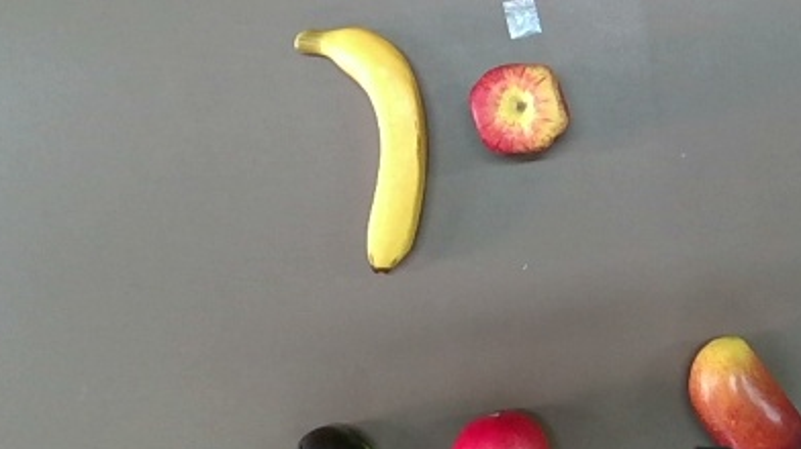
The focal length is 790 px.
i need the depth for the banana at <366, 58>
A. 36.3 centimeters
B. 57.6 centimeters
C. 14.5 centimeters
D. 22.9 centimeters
B

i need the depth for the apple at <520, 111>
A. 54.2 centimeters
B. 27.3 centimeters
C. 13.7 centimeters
A

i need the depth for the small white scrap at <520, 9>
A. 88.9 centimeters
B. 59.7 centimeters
B

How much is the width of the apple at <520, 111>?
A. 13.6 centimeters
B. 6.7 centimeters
B

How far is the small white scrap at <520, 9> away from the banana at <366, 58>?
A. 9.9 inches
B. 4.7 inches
B

